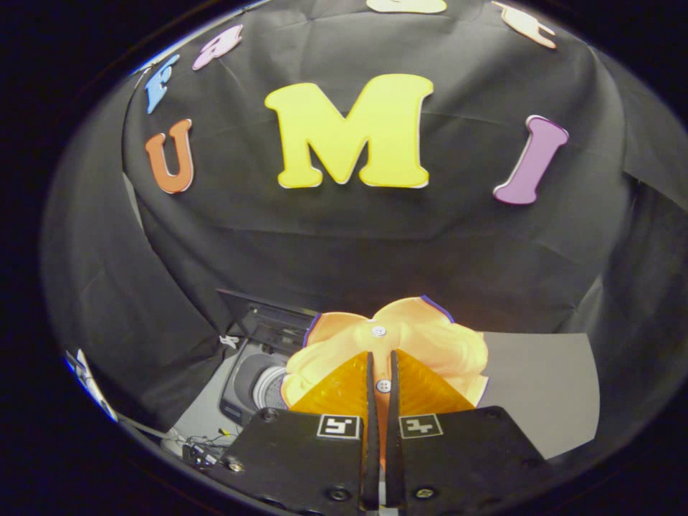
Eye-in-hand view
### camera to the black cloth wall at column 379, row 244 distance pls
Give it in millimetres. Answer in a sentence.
In camera coordinates, the black cloth wall at column 379, row 244 has a depth of 644 millimetres.

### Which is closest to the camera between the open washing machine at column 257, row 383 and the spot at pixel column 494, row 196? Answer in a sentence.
Comparing how far the open washing machine at column 257, row 383 and the spot at pixel column 494, row 196 are from the camera, the nearer is the spot at pixel column 494, row 196.

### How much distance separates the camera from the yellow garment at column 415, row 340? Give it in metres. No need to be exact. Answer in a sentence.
From the viewpoint of this photo, the yellow garment at column 415, row 340 is 0.13 metres away.

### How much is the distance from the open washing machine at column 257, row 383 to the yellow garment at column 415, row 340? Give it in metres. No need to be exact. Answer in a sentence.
Measured in 3D, the distance from the open washing machine at column 257, row 383 to the yellow garment at column 415, row 340 is 0.61 metres.

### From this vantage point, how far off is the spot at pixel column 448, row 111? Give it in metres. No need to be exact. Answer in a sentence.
Along the camera's viewing axis, the spot at pixel column 448, row 111 is 0.33 metres out.

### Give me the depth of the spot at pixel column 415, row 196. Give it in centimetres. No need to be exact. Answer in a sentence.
The distance between the lens and the spot at pixel column 415, row 196 is 51 centimetres.

